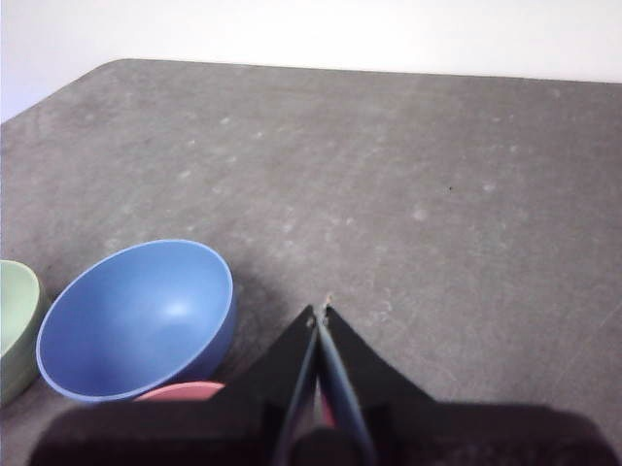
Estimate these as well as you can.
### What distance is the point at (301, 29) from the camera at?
Around 77.2 cm.

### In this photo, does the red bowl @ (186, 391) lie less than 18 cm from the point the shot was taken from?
no

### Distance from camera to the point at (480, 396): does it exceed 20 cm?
yes

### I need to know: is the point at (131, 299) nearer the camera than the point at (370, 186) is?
yes

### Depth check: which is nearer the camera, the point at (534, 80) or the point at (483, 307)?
The point at (483, 307) is in front.

